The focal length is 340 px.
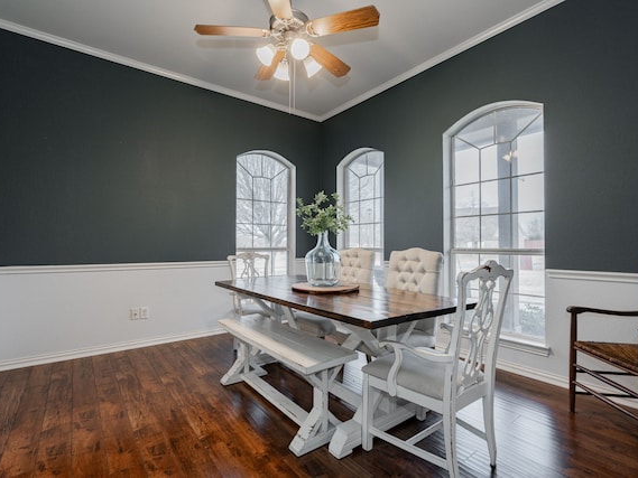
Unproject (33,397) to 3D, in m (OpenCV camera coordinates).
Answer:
(-2.03, 1.13, 2.48)

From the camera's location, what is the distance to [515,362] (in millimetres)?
2866

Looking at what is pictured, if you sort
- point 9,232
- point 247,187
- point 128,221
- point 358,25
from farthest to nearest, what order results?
point 247,187 > point 128,221 > point 9,232 > point 358,25

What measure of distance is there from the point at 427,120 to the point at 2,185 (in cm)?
402

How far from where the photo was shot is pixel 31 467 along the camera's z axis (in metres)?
1.72

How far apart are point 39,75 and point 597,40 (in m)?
4.63

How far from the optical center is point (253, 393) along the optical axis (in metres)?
2.54

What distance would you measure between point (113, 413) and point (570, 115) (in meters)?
3.84

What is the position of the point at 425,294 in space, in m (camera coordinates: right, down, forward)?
(0.72, 0.38, 2.31)

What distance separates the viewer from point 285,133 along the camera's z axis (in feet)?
15.9

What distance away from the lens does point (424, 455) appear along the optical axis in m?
1.53

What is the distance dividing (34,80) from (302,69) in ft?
8.28

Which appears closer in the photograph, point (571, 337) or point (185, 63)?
point (571, 337)

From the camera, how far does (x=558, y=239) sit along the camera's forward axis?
2618 mm

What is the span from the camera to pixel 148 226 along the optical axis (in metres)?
3.76

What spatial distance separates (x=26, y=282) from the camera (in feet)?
10.2

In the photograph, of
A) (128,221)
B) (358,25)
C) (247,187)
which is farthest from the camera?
(247,187)

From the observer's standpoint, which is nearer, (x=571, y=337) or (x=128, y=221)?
(x=571, y=337)

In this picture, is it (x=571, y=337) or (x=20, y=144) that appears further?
(x=20, y=144)

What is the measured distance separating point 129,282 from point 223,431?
2.23 metres

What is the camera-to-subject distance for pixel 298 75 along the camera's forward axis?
12.9 ft

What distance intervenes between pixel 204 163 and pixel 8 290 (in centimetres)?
219

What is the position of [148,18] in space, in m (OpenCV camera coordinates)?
(-1.45, -1.88, 2.95)
